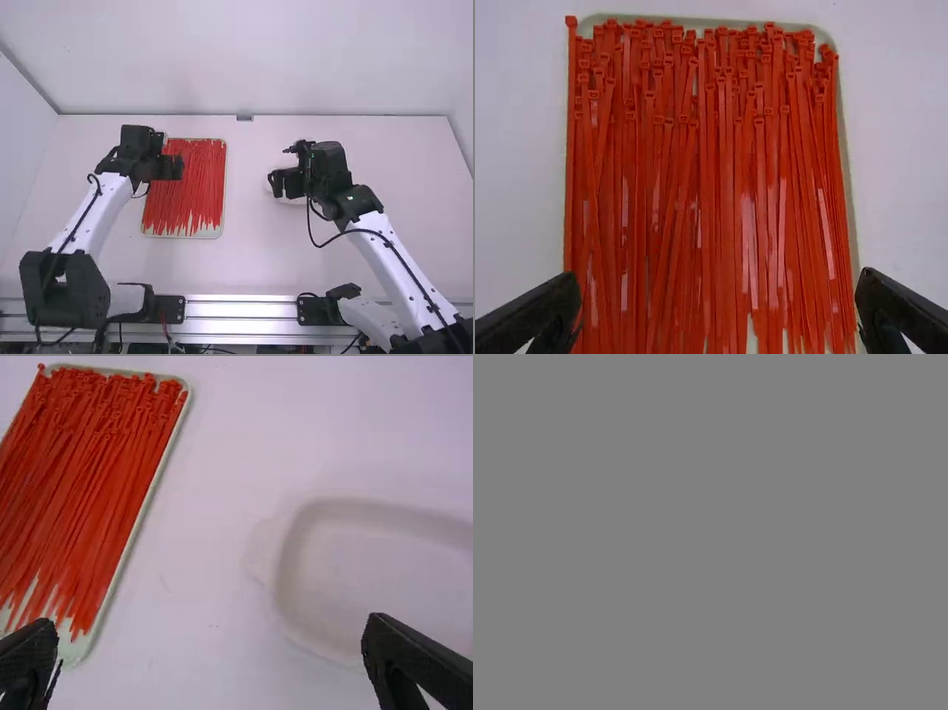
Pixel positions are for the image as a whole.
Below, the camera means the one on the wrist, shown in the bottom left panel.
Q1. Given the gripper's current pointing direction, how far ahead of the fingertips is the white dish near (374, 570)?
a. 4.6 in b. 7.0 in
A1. b.

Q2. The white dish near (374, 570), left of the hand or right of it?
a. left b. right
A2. b.

